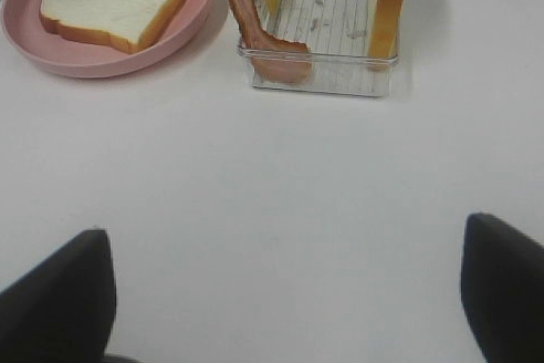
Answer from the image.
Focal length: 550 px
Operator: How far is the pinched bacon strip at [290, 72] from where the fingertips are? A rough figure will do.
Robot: 35 cm
